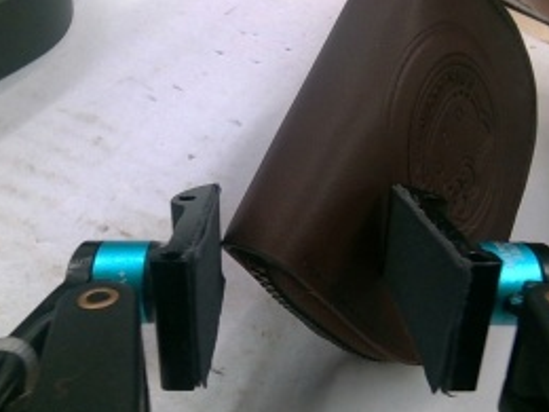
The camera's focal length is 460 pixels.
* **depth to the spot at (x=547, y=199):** 23.0 cm.
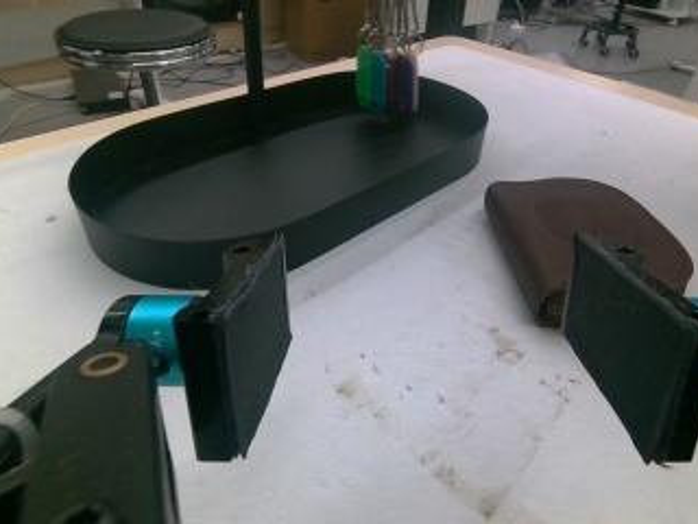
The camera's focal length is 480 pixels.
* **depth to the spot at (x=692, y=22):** 371.7 cm.
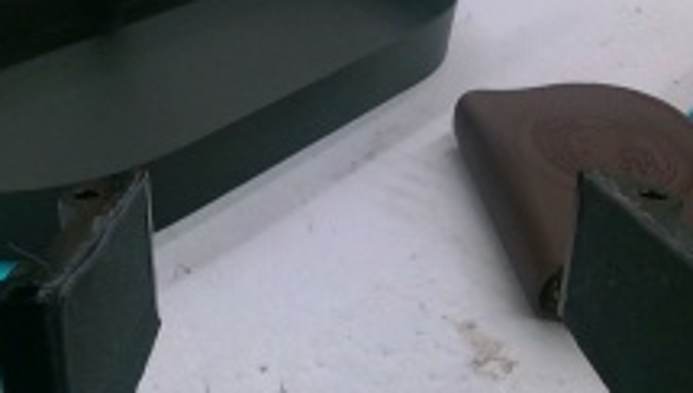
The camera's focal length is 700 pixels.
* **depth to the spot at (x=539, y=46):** 37.2 cm.
